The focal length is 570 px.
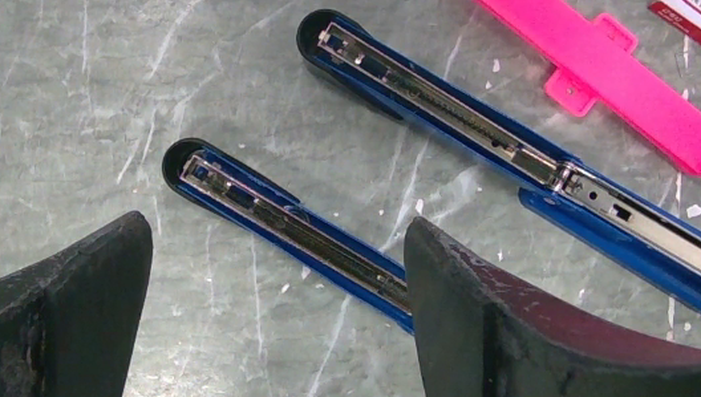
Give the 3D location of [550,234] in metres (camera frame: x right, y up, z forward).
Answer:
(0.102, -0.018, 0.307)

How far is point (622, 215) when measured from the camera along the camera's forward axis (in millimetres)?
284

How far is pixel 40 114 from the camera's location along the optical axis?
276mm

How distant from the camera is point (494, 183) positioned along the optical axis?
0.303 m

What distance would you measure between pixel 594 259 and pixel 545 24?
4.86 inches

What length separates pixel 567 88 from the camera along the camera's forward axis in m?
0.294

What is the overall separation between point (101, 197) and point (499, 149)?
0.199 metres

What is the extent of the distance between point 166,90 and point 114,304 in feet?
0.615

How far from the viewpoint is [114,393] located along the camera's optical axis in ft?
0.397

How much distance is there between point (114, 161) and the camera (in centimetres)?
28.2

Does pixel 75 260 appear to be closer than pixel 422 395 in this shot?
Yes

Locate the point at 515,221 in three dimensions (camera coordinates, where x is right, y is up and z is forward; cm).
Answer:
(8.4, -1.1, 30.5)

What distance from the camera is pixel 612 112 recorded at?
1.007 ft

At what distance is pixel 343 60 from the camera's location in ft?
0.868

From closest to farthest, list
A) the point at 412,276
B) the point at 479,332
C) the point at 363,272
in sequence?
the point at 479,332
the point at 412,276
the point at 363,272

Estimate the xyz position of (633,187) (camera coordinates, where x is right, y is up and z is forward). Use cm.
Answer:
(14.6, 0.6, 31.1)

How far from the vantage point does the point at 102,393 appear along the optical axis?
113 millimetres

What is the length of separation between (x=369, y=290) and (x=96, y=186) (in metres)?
0.147

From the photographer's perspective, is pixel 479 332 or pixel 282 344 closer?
pixel 479 332

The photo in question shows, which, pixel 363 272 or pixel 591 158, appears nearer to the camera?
pixel 363 272

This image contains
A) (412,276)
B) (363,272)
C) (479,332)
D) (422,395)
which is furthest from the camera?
(422,395)
